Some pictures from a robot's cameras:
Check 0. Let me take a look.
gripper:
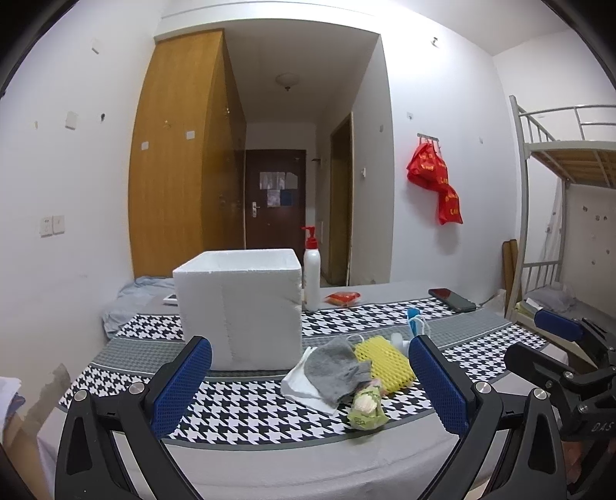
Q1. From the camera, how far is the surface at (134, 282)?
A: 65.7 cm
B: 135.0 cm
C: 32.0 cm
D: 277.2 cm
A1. B

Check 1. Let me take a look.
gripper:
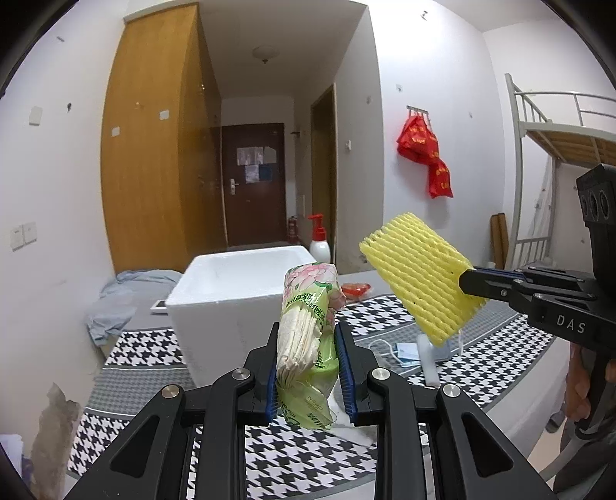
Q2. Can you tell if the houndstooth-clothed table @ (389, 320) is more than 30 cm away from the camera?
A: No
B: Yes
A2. B

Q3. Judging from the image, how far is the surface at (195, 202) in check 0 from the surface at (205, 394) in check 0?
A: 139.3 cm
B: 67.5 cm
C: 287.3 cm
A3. A

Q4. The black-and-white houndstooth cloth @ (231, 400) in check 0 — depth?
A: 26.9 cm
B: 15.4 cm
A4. A

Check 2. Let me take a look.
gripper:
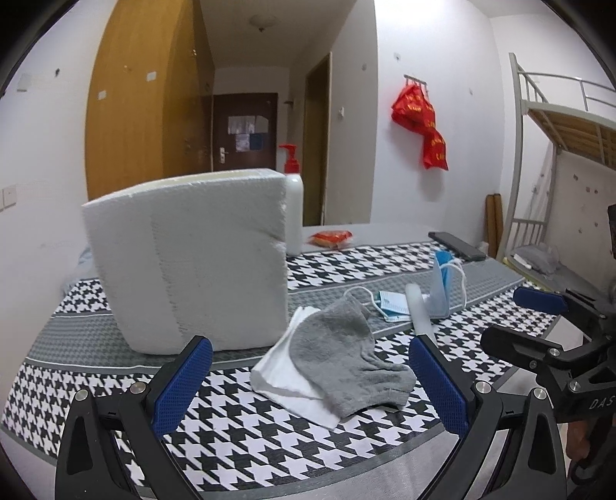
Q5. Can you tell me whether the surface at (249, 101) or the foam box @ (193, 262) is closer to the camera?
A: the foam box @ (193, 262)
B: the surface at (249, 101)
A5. A

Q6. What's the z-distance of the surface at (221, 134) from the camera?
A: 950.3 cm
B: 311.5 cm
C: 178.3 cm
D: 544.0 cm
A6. B

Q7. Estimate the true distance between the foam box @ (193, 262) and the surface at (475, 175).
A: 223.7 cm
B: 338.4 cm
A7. A

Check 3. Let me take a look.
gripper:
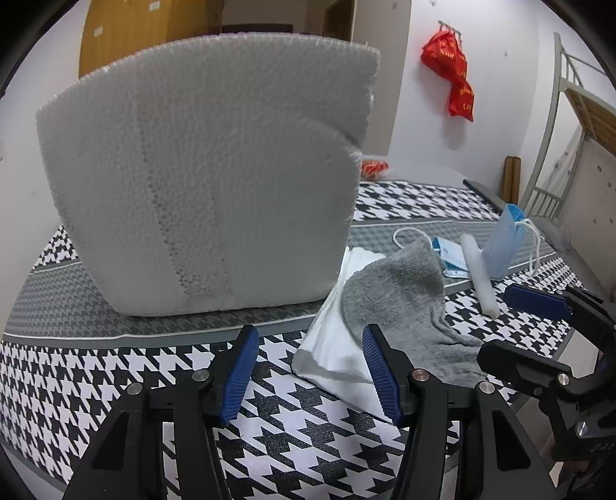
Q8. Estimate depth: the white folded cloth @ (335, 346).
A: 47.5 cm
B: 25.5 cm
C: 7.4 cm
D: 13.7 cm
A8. D

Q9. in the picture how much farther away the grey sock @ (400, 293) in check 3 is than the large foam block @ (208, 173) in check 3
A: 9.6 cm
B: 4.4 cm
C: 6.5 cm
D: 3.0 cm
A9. C

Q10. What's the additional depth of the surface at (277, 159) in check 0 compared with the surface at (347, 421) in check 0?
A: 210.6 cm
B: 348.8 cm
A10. B

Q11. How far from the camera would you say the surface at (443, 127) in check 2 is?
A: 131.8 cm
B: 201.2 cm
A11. A

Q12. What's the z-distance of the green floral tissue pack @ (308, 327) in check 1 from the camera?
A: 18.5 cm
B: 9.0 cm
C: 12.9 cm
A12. B

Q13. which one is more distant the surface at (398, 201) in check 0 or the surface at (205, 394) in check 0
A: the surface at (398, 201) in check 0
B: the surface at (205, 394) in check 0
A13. A

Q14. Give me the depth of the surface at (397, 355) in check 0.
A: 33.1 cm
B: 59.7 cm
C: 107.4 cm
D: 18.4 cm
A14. A

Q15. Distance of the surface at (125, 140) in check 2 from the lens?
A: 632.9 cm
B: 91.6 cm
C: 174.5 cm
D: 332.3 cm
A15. B

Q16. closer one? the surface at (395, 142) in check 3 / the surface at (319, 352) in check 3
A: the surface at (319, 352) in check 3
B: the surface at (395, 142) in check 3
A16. A

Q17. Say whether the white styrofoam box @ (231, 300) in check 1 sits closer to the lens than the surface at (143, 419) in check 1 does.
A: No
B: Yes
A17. A

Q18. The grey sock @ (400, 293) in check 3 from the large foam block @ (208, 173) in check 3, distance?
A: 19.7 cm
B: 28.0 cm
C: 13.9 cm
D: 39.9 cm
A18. C

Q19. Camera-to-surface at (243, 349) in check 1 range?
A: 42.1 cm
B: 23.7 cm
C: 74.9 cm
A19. B

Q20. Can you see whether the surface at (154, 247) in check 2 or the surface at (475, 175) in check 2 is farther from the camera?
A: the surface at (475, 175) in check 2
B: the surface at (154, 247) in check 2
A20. A

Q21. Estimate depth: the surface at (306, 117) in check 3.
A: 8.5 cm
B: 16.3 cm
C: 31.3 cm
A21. A

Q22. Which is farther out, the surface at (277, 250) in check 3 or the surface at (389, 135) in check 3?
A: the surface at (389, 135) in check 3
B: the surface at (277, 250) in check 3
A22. A

